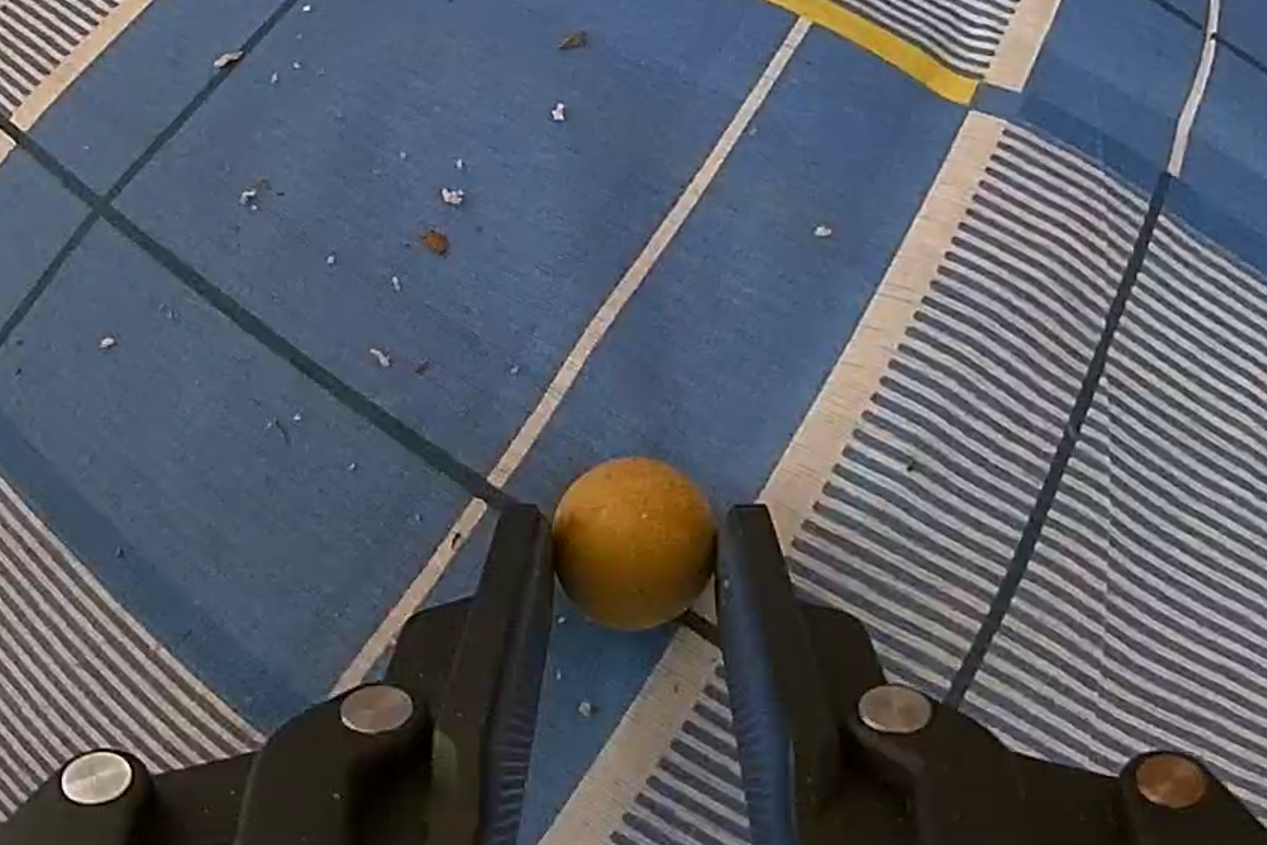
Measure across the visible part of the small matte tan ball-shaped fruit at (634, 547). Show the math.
True size ≈ 2.4 cm
Endpoints: (634, 456), (634, 632)
Apparent size = 632 − 456 = 176 px
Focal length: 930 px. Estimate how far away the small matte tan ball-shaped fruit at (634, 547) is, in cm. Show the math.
Depth = focal length × true size ÷ apparent size = 930 × 2.4 ÷ 176 = 12.7 cm
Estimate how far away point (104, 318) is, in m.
0.150
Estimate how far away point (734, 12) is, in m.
0.175
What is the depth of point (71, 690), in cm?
12.1
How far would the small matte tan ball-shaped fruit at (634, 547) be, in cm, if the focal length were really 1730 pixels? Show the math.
Depth = focal length × true size ÷ apparent size = 1730 × 2.4 ÷ 176 = 23.6 cm
